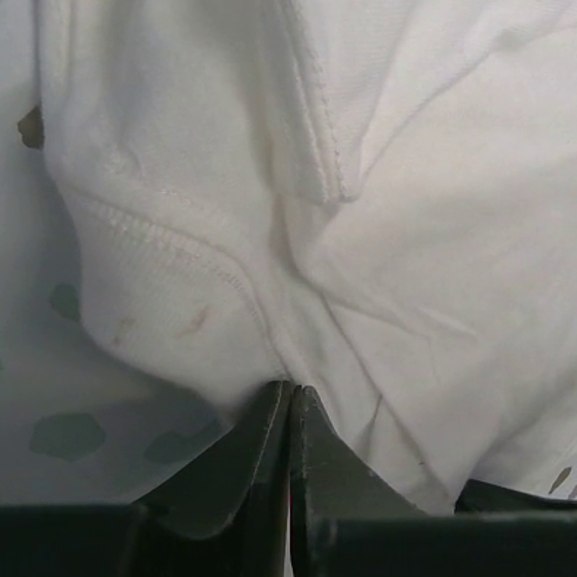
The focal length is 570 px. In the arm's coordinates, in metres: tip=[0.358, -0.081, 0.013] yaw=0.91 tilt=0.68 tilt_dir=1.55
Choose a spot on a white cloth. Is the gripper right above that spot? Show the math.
White cloth: pixel (425, 180)
Going straight down, the gripper lands at: (290, 392)
Gap right in the picture ~ 0.033 m
Gap up in the picture ~ 0.054 m
Picture right, in the arm's axes = (cos(yaw), sin(yaw)) = (cos(0.91), sin(0.91)) = (0.614, 0.790)
Picture up, in the arm's axes = (-sin(yaw), cos(yaw)) = (-0.790, 0.614)
Move = gap right * picture right + gap up * picture up = 0.033 * (0.614, 0.790) + 0.054 * (-0.790, 0.614) = (-0.022, 0.059) m
New position = tip + move = (0.358, -0.081) + (-0.022, 0.059) = (0.336, -0.022) m
Distance to move = sqrt((-0.022)**2 + 0.059**2) = 0.063 m
Lined up (within 0.02 m)? 0.063 >= 0.02, so no
